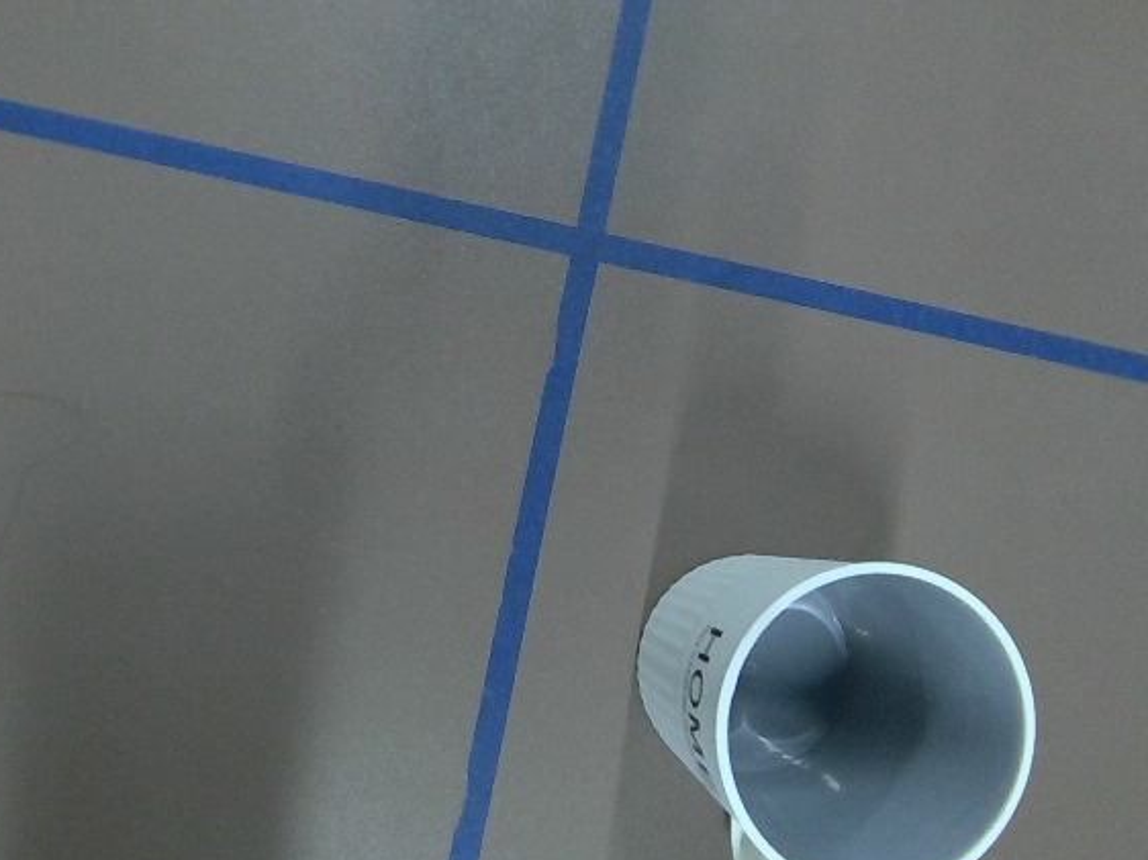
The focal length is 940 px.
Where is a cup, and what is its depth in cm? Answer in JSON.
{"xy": [842, 758], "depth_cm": 30.4}
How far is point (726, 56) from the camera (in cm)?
32.2
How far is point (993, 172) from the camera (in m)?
0.329
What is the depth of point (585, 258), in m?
0.319
